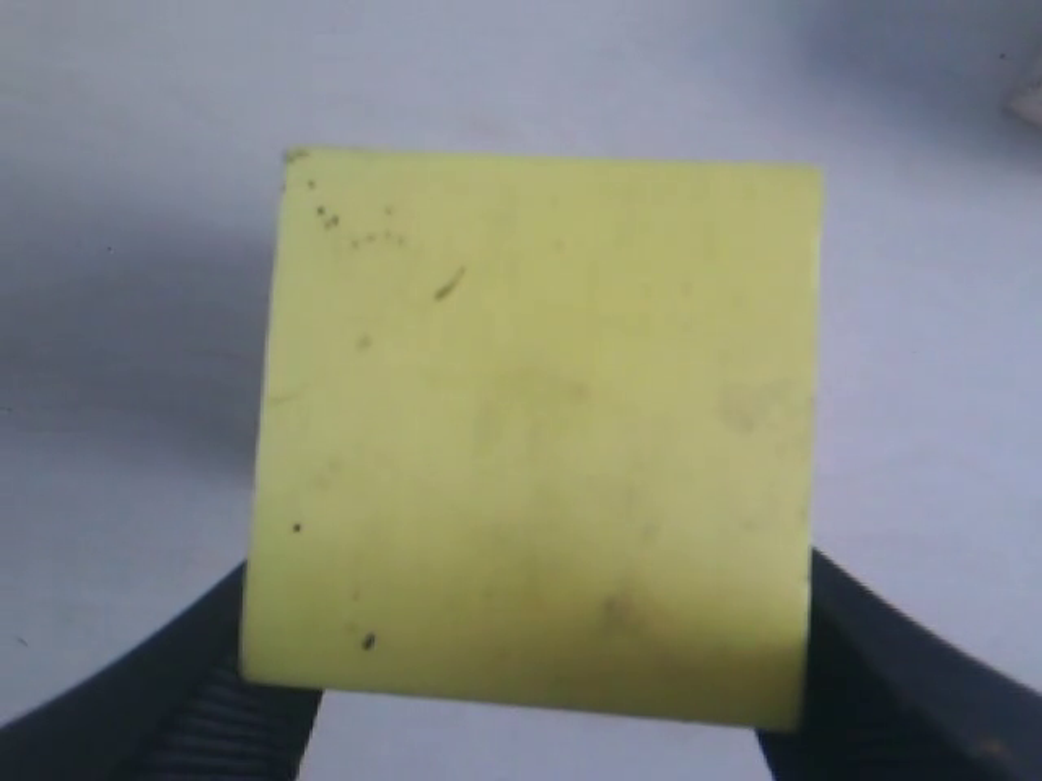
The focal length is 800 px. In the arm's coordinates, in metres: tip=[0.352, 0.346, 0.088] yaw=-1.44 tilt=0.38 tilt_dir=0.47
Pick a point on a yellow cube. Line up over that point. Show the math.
Yellow cube: pixel (531, 433)
Where the gripper would land: (568, 480)
Gap right in the picture ≈ 0.003 m
Gap up in the picture ≈ 0.026 m
Picture right, in the arm's axes = (cos(yaw), sin(yaw)) = (cos(-1.44), sin(-1.44)) = (0.130, -0.991)
Picture up, in the arm's axes = (-sin(yaw), cos(yaw)) = (0.991, 0.130)
Move = gap right × picture right + gap up × picture up = 0.003 × (0.130, -0.991) + 0.026 × (0.991, 0.130) = (0.026, 0.000) m
Goal = tip + move = (0.352, 0.346) + (0.026, 0.000) = (0.378, 0.346) m
Distance to move = √(0.026² + 0.000²) = 0.026 m
Lined up to begin with (within 0.02 m)? 0.026 ≥ 0.02, so no
